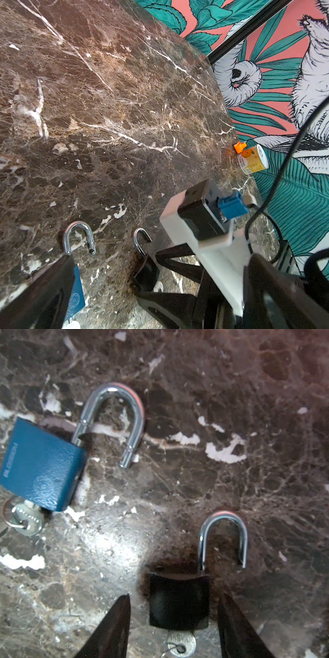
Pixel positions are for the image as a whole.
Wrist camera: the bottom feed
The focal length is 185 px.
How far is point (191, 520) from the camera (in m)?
0.10
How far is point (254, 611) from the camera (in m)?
0.10
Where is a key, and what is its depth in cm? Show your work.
Location: (180, 643)
Opposite edges: (166, 644), (195, 645)
Apparent span = √((195 − 166)² + (645 − 644)²) = 29 px
Physical span ≈ 1.6 cm
Distance from the camera = focal length × physical span / apparent span = 185 × 1.6 / 29 = 10.2 cm
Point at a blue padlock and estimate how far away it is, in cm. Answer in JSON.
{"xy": [41, 465], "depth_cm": 9.4}
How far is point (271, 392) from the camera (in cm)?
9.3
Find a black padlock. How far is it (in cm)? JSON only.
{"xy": [179, 611], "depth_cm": 9.3}
